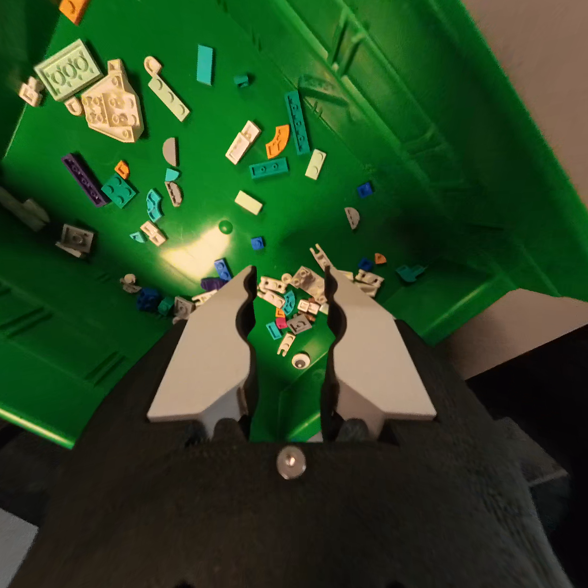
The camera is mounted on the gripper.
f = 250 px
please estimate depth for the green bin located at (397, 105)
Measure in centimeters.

9.6 cm

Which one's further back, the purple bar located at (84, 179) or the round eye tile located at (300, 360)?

the round eye tile

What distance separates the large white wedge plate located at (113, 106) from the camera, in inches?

5.7 in

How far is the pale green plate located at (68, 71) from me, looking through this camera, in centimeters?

14.1 cm

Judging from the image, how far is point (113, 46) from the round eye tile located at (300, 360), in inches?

9.5 in

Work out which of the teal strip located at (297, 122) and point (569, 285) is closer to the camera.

point (569, 285)

